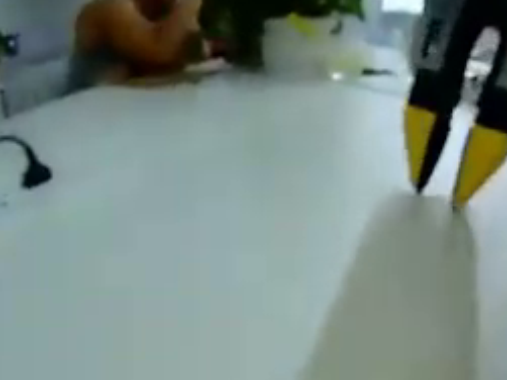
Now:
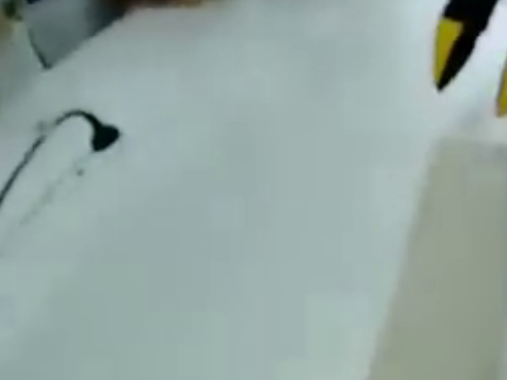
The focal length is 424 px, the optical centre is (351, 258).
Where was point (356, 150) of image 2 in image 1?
[298, 216]
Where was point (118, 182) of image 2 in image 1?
[41, 216]
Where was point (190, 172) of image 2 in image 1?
[114, 218]
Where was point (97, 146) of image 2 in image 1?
[28, 182]
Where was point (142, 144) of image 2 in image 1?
[74, 187]
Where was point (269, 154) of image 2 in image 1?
[202, 211]
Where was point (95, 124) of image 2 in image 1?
[32, 158]
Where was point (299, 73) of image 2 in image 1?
[248, 148]
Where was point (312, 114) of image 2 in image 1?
[254, 182]
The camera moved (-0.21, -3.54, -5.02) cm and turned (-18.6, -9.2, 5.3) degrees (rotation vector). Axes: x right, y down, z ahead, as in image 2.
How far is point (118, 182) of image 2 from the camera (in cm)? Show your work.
In image 1: (41, 216)
Lens distortion: too large to triangulate
Estimated depth ≈ 34.3 cm
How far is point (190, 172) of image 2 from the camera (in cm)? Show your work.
In image 1: (114, 218)
Lens distortion: too large to triangulate
Estimated depth ≈ 33.0 cm
